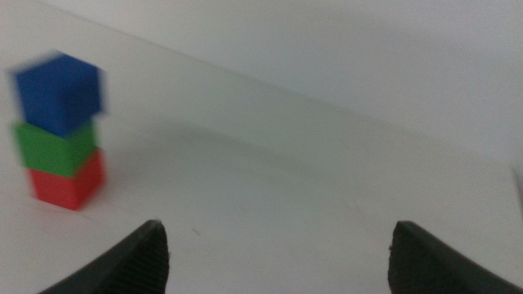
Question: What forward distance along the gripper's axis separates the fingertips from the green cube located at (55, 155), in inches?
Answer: 8.3 inches

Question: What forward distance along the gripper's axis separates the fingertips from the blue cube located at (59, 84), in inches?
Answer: 7.9 inches

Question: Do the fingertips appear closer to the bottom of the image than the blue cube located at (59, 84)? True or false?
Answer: True

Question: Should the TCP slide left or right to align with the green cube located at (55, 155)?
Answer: Left

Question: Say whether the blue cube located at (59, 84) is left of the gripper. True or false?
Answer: True

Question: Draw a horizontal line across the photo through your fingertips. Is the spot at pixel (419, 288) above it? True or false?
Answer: False

